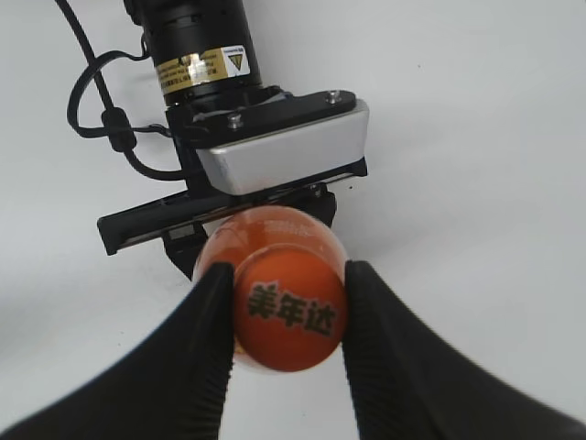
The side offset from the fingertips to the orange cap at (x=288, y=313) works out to 0.001m to the left.
